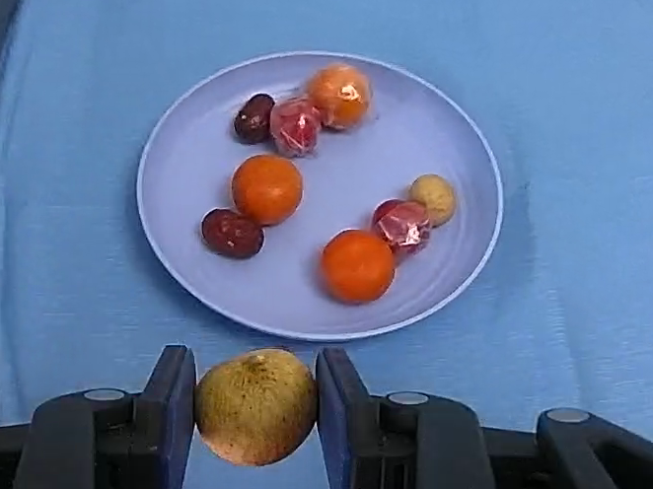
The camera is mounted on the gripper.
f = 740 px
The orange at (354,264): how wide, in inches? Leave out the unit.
1.5
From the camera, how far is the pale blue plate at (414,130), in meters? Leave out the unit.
0.438
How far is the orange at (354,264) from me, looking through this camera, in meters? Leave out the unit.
0.357
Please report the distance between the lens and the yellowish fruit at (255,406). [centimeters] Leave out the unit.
12.9
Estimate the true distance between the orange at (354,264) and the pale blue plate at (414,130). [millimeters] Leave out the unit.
118
